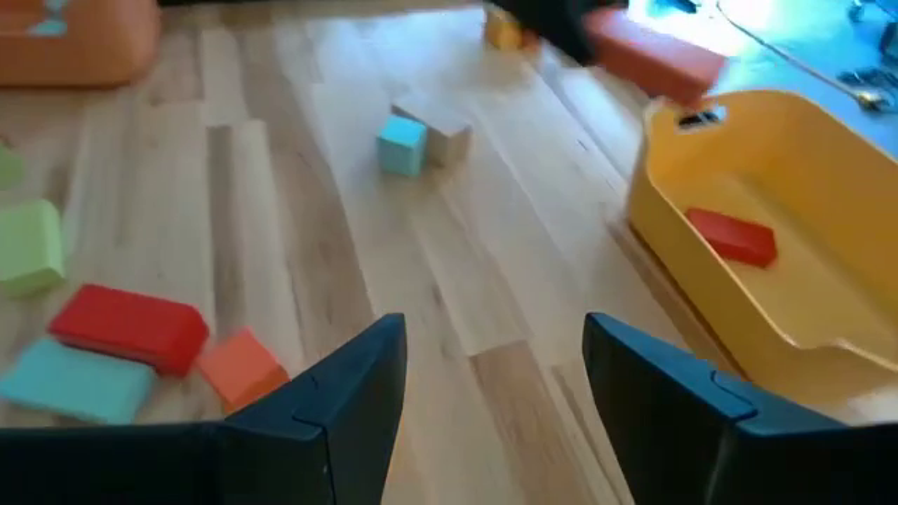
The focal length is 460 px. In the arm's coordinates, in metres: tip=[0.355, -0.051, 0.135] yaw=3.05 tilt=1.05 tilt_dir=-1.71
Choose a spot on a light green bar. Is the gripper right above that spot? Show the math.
Light green bar: at (32, 271)
Where the gripper would land: (455, 481)
Offset right in the picture ≈ -0.239 m
Offset up in the picture ≈ 0.096 m
Picture right, in the arm's axes = (cos(yaw), sin(yaw)) = (cos(3.05), sin(3.05)) = (-0.996, 0.091)
Picture up, in the arm's axes = (-sin(yaw), cos(yaw)) = (-0.091, -0.996)
Move = offset right × picture right + offset up × picture up = -0.239 × (-0.996, 0.091) + 0.096 × (-0.091, -0.996) = (0.229, -0.117) m
Target = tip + move = (0.355, -0.051) + (0.229, -0.117) = (0.584, -0.168) m
Length of the move = √(0.229² + (-0.117)²) = 0.257 m
Lined up (within 0.02 m)? 0.257 ≥ 0.02, so no
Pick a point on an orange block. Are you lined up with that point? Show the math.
Orange block: at (242, 369)
Where the gripper would land: (455, 481)
Offset right in the picture ≈ -0.104 m
Offset up in the picture ≈ 0.039 m
Picture right, in the arm's axes = (cos(yaw), sin(yaw)) = (cos(3.05), sin(3.05)) = (-0.996, 0.091)
Picture up, in the arm's axes = (-sin(yaw), cos(yaw)) = (-0.091, -0.996)
Move = offset right × picture right + offset up × picture up = -0.104 × (-0.996, 0.091) + 0.039 × (-0.091, -0.996) = (0.100, -0.048) m
Target = tip + move = (0.355, -0.051) + (0.100, -0.048) = (0.455, -0.099) m
Length of the move = √(0.100² + (-0.048)²) = 0.111 m
Lined up (within 0.02 m)? 0.111 ≥ 0.02, so no
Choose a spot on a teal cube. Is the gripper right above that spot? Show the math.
Teal cube: at (403, 133)
Where the gripper would land: (455, 481)
Offset right in the picture ≈ -0.043 m
Offset up in the picture ≈ 0.224 m
Picture right, in the arm's axes = (cos(yaw), sin(yaw)) = (cos(3.05), sin(3.05)) = (-0.996, 0.091)
Picture up, in the arm's axes = (-sin(yaw), cos(yaw)) = (-0.091, -0.996)
Move = offset right × picture right + offset up × picture up = -0.043 × (-0.996, 0.091) + 0.224 × (-0.091, -0.996) = (0.022, -0.227) m
Target = tip + move = (0.355, -0.051) + (0.022, -0.227) = (0.377, -0.278) m
Length of the move = √(0.022² + (-0.227)²) = 0.228 m
Lined up (within 0.02 m)? 0.228 ≥ 0.02, so no
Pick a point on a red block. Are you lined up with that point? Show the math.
Red block: at (135, 327)
Where the gripper would land: (455, 481)
Offset right in the picture ≈ -0.163 m
Offset up in the picture ≈ 0.058 m
Picture right, in the arm's axes = (cos(yaw), sin(yaw)) = (cos(3.05), sin(3.05)) = (-0.996, 0.091)
Picture up, in the arm's axes = (-sin(yaw), cos(yaw)) = (-0.091, -0.996)
Move = offset right × picture right + offset up × picture up = -0.163 × (-0.996, 0.091) + 0.058 × (-0.091, -0.996) = (0.157, -0.073) m
Target = tip + move = (0.355, -0.051) + (0.157, -0.073) = (0.512, -0.124) m
Length of the move = √(0.157² + (-0.073)²) = 0.173 m
Lined up (within 0.02 m)? 0.173 ≥ 0.02, so no
